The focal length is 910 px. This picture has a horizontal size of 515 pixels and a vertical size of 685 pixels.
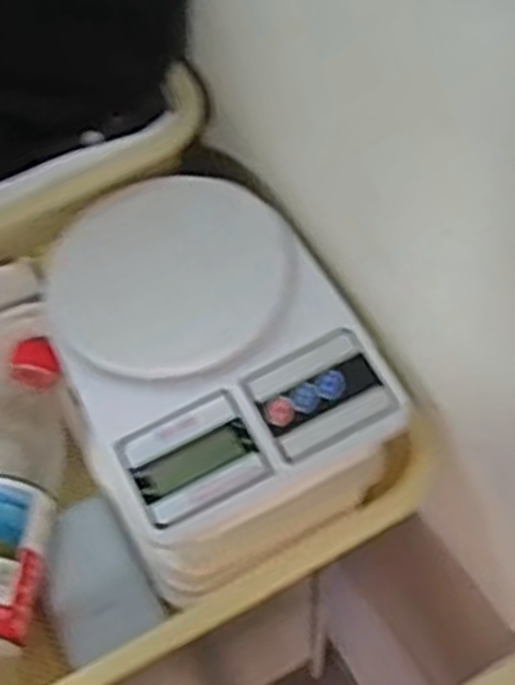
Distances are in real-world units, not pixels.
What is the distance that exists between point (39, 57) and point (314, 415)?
276 mm

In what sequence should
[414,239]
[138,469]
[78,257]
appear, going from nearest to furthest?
1. [414,239]
2. [138,469]
3. [78,257]

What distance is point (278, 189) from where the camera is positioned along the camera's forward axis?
0.58 metres

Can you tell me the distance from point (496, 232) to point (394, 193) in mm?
79

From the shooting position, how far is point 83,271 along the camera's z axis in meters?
0.54

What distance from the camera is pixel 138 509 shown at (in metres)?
0.47

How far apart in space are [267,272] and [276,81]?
0.351 feet

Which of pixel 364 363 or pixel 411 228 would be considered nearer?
pixel 411 228

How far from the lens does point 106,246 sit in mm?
547

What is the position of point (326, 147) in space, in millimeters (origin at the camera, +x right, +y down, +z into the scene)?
(37, -104, 490)

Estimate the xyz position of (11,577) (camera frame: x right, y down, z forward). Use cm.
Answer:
(-13.5, 13.0, 49.3)

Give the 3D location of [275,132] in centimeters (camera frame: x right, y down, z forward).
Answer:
(1.0, -12.5, 54.7)

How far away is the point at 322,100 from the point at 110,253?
158 millimetres

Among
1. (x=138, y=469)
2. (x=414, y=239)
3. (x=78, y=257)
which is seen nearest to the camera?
(x=414, y=239)

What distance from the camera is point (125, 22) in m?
0.56

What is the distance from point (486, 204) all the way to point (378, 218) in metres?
0.10

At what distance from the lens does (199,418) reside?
0.49 metres

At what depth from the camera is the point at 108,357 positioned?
1.665 feet

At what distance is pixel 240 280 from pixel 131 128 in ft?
0.42

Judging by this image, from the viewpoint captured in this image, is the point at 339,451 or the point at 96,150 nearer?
the point at 339,451

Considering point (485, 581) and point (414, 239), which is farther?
point (485, 581)

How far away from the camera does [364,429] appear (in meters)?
0.49

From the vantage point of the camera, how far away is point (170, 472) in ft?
1.58
